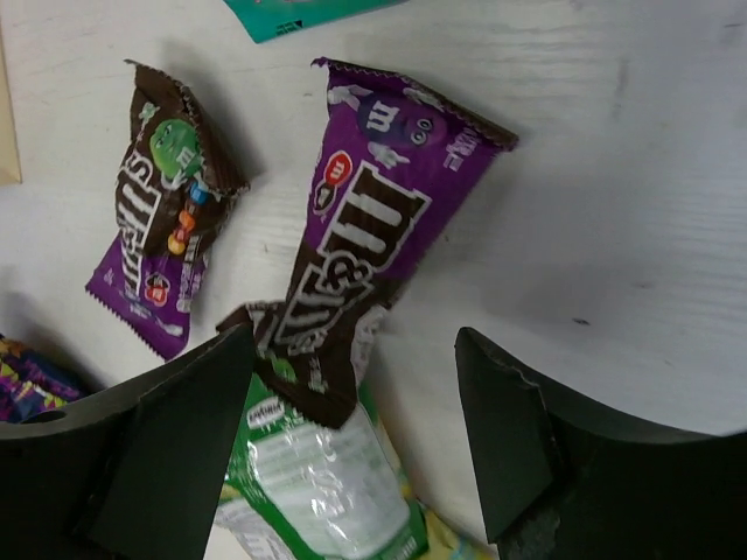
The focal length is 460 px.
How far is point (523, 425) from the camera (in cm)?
8.8
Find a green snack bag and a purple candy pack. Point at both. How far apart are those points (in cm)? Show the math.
Green snack bag: pixel (269, 20), depth: about 14.4 cm
Purple candy pack: pixel (405, 152), depth: about 12.7 cm
Gap in the image plane: about 6.4 cm
Depth gap = 14.4 - 12.7 = 1.7 cm
Total distance = sqrt(gap in the image plane^2 + depth gap^2) = sqrt(6.4^2 + 1.7^2) = 6.6 cm
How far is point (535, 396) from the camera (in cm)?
9.1
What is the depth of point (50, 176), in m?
0.248
